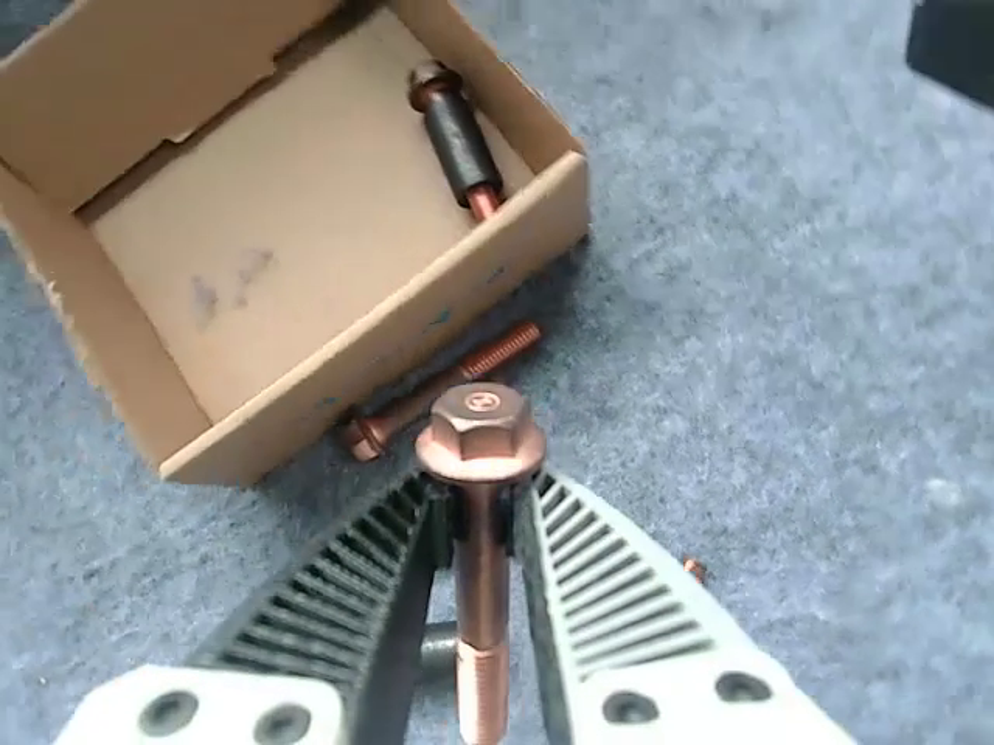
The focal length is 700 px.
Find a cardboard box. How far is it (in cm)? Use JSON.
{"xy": [389, 348], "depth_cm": 21.4}
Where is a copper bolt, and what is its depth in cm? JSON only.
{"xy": [480, 433], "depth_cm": 11.2}
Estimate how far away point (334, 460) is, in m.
0.243
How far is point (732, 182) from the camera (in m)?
0.241
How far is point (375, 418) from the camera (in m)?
0.232
